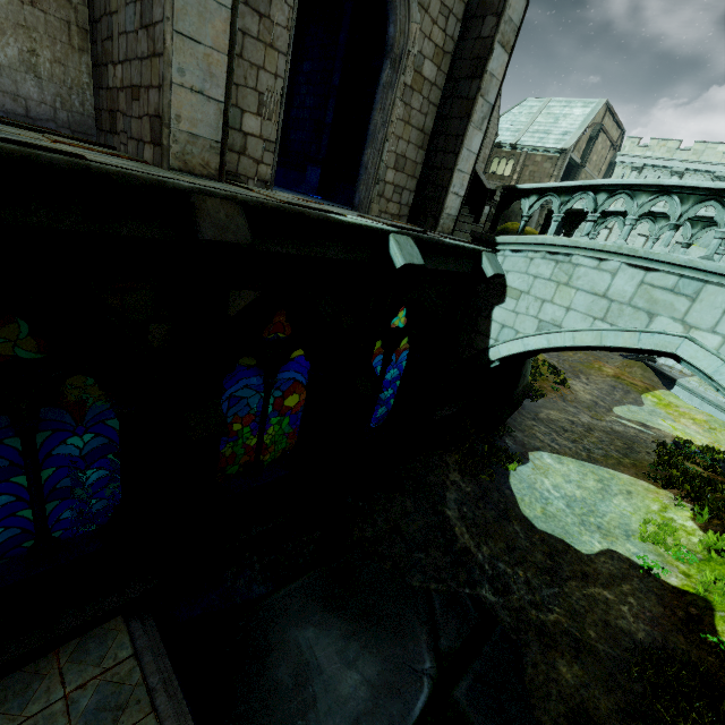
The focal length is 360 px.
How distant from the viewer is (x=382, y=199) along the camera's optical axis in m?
9.25

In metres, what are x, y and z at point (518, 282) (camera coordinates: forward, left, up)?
(8.41, -3.61, 1.85)

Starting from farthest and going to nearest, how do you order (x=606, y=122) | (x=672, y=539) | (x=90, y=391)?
(x=606, y=122), (x=90, y=391), (x=672, y=539)

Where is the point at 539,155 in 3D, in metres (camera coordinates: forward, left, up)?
(39.69, -19.41, 22.63)

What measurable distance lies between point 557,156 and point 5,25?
45162mm

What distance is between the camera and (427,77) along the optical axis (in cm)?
850

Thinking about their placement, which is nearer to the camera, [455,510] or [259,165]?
[259,165]

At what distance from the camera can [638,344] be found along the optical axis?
697 cm

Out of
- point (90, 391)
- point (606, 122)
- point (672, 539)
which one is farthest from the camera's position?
point (606, 122)

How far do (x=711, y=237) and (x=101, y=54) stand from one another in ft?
146

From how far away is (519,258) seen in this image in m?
8.33

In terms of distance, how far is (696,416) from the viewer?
19266mm

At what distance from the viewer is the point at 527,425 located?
1449 centimetres

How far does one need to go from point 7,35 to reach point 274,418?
25889 millimetres

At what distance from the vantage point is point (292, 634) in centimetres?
614

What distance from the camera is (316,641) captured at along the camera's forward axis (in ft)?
20.1

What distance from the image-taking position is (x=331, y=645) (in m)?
6.13

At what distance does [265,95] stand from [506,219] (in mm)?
12215

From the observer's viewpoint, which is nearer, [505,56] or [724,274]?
[724,274]

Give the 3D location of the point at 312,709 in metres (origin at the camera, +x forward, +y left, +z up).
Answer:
(5.31, 0.74, -5.08)

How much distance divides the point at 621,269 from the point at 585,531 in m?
6.94

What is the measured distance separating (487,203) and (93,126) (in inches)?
398

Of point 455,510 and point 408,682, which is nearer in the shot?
point 408,682
